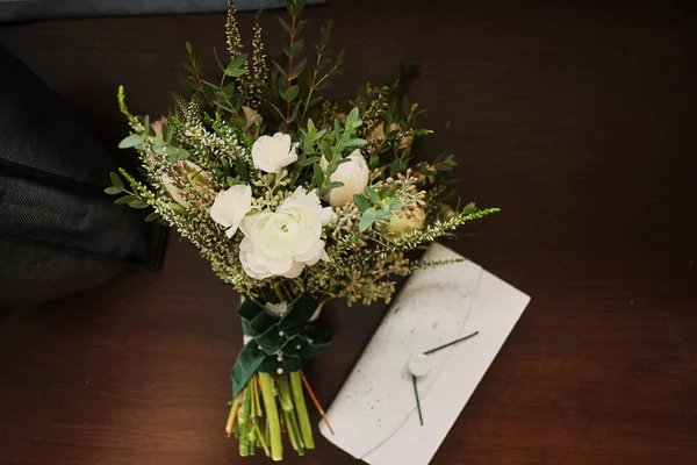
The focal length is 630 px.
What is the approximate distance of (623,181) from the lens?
39.3 inches

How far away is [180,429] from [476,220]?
1.85 ft

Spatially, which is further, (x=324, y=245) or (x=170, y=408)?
(x=170, y=408)

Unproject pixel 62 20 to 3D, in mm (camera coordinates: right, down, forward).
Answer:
(-481, -356, 1065)

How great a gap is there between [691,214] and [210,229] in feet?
2.45

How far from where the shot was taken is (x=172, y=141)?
646 millimetres

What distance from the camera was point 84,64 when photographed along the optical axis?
1057 mm

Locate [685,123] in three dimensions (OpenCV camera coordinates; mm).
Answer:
(531, -171, 1000)

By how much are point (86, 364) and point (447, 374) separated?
1.86ft

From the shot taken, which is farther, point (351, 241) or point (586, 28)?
point (586, 28)

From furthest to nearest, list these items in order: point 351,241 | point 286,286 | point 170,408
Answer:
point 170,408, point 286,286, point 351,241

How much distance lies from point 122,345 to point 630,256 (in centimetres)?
81

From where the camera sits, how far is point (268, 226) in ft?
1.94

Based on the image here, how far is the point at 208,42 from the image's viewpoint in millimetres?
1041

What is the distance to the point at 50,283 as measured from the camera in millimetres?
867

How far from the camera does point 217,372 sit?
39.0 inches

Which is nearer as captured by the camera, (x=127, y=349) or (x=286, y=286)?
(x=286, y=286)

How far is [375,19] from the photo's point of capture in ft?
3.39

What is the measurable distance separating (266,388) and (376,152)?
38cm

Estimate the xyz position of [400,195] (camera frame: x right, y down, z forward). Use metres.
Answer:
(0.05, -0.04, 0.65)

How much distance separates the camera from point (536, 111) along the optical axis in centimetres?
101

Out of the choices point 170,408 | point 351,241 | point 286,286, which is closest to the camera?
point 351,241

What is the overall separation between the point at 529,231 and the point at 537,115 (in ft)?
0.61
